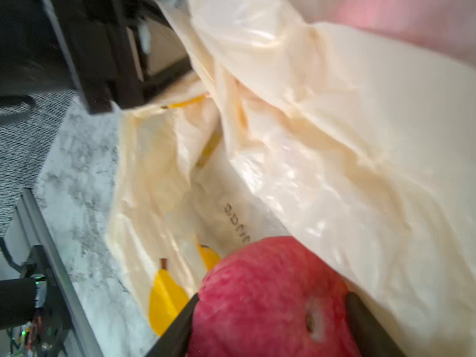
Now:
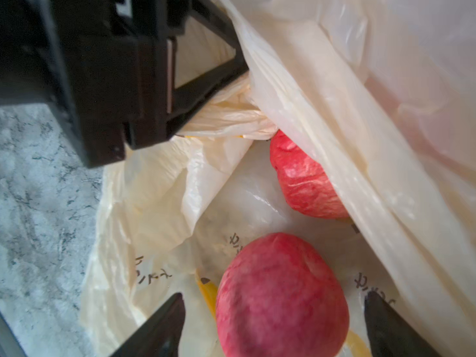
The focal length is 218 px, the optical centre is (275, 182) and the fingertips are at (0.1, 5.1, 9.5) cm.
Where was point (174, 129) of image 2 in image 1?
[151, 95]
